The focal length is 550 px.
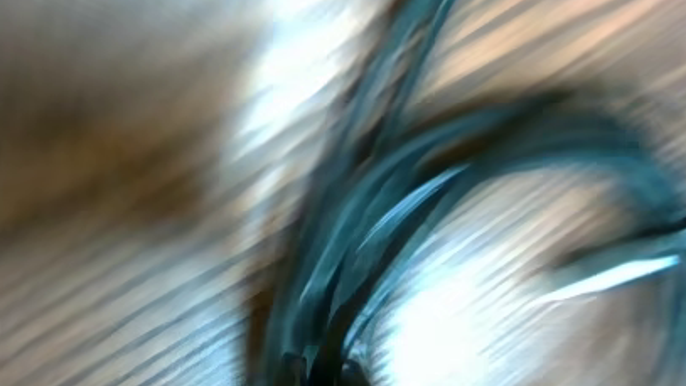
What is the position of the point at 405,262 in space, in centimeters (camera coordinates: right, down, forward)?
(1.6, 1.7, 13.8)

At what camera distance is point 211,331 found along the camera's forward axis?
0.126 metres

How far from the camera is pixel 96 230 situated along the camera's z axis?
11.1 cm

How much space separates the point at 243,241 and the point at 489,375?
8.5cm

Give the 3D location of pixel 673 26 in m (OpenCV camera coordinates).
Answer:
(0.089, -0.045, 0.148)

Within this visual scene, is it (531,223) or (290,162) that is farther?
(531,223)

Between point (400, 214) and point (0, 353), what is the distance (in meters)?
0.092

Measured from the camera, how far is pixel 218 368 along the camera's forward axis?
0.129 metres

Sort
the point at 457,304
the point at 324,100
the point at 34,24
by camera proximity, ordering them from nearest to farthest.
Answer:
the point at 34,24 → the point at 324,100 → the point at 457,304

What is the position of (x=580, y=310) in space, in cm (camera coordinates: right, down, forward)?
(7.1, 3.5, 16.5)

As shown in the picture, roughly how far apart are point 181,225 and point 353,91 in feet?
0.156

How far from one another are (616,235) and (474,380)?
59mm

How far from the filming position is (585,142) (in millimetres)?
147

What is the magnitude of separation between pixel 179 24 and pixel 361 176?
5.1 centimetres

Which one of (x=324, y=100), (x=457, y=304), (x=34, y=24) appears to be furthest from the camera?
(x=457, y=304)

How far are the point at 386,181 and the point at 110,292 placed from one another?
0.066 m

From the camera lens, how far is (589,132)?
0.147 m

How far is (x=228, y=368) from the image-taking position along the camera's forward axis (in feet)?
0.428

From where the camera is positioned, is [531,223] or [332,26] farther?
[531,223]

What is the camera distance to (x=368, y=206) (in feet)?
0.422

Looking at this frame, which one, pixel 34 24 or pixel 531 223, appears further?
pixel 531 223

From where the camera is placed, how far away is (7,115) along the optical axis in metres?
0.100

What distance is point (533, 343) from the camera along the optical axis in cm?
16.2
